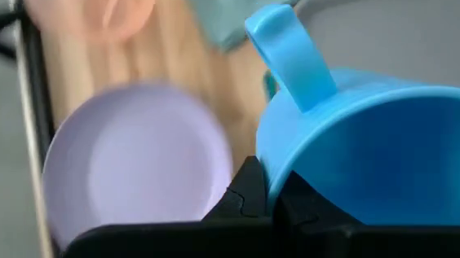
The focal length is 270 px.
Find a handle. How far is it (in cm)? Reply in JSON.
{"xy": [290, 53], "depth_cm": 7.7}
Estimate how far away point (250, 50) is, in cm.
39.8
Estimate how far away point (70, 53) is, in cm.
40.8
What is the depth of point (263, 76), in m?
0.39
